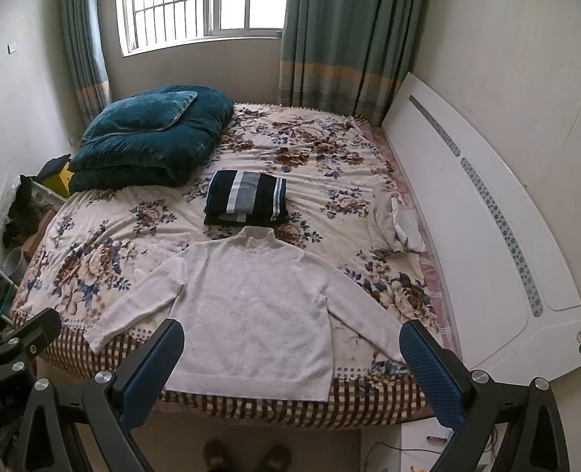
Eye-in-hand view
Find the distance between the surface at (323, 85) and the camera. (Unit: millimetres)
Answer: Around 1611 mm.
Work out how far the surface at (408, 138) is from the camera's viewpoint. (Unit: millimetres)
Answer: Around 1330 mm.
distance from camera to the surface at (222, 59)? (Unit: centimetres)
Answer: Around 152 cm.
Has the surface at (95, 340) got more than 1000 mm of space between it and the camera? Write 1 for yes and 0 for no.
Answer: 0
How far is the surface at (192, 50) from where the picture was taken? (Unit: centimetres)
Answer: Around 144 cm.
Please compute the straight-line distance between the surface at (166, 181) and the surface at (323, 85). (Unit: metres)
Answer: Around 1.29 m.
